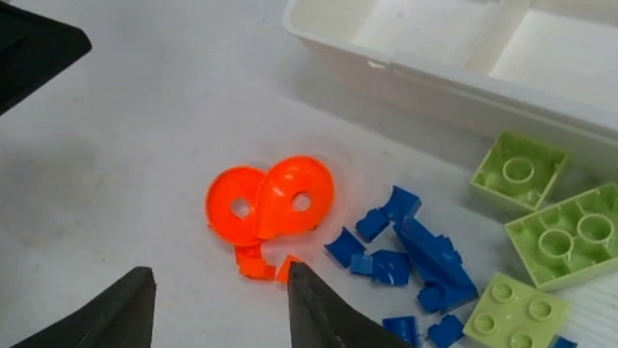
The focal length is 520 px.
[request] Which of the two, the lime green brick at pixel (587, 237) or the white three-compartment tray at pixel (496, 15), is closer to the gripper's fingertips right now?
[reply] The lime green brick.
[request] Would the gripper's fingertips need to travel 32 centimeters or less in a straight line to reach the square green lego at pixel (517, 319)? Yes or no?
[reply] Yes.
